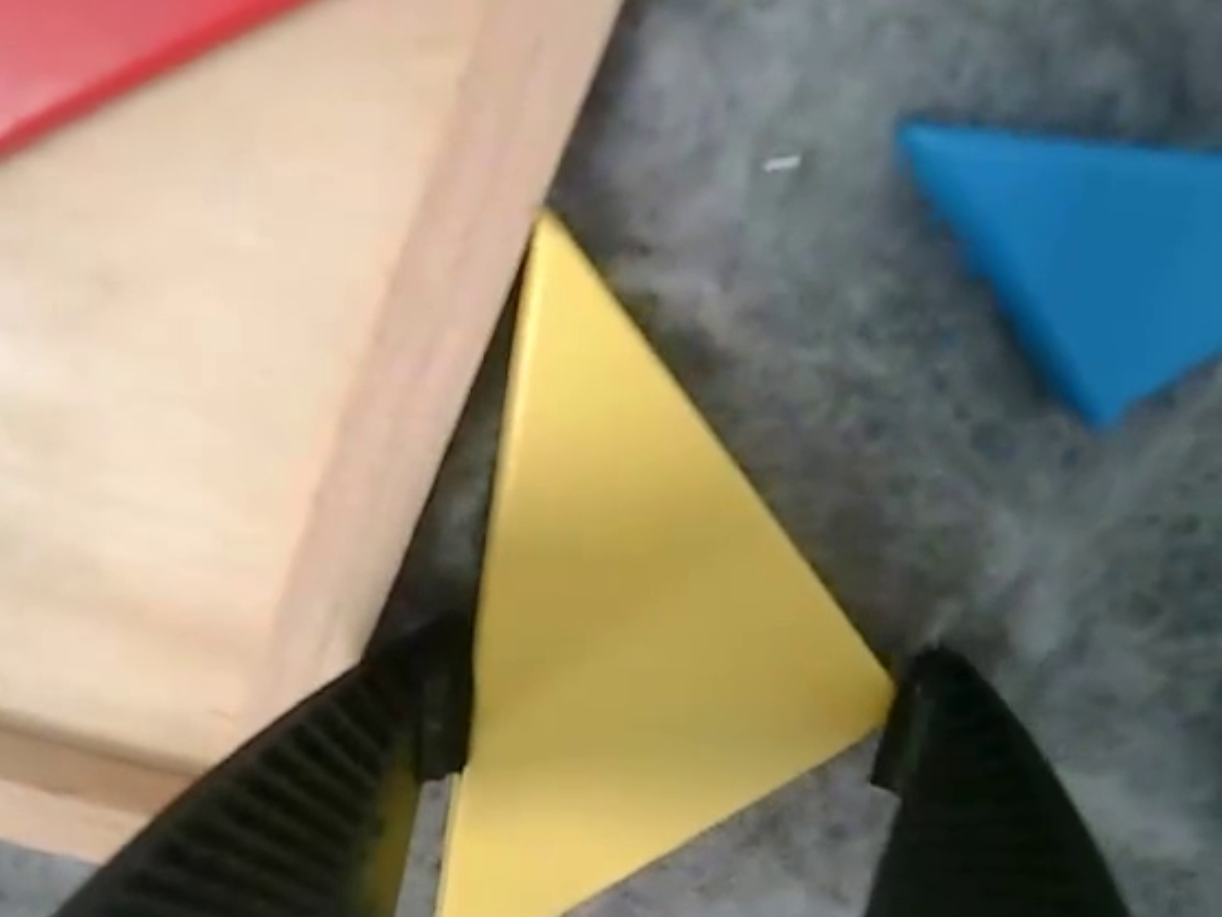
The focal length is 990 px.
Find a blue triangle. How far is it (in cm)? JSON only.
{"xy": [1102, 253], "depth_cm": 8.8}
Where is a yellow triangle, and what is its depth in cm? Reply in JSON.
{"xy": [640, 627], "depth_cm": 10.8}
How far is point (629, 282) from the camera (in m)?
0.097
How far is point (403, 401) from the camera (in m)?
0.100
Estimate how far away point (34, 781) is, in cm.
12.1
